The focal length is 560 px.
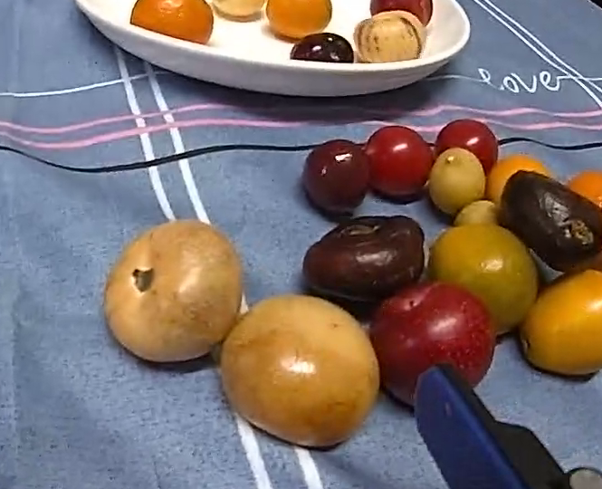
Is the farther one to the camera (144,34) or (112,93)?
(112,93)

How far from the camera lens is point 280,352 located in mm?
142

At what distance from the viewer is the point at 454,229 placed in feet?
0.636

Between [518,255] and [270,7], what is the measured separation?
210mm

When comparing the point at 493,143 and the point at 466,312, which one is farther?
the point at 493,143

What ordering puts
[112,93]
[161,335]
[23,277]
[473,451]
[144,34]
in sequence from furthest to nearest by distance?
1. [112,93]
2. [144,34]
3. [23,277]
4. [161,335]
5. [473,451]

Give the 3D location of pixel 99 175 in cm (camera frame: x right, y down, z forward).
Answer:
(-8.3, -2.9, 21.9)

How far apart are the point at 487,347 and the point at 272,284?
7.9cm

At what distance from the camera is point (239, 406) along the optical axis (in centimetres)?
14.7

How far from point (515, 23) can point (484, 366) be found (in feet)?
1.172

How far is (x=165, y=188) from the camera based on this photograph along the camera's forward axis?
0.221 metres

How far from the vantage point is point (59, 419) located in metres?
0.141

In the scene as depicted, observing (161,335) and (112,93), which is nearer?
(161,335)

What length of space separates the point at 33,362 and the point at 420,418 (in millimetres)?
112

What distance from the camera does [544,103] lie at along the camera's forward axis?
335mm

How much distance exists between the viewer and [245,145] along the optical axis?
246 mm

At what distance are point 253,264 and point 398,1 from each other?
21.3 centimetres

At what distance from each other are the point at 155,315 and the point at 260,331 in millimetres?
30

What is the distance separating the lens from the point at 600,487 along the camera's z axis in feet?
0.243

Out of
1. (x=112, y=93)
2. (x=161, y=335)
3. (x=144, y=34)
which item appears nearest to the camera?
(x=161, y=335)

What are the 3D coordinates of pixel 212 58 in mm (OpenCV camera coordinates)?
(-38, -84, 238)

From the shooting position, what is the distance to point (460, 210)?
0.230 m

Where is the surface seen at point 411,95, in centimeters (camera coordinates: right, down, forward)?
(6.5, -8.4, 30.9)
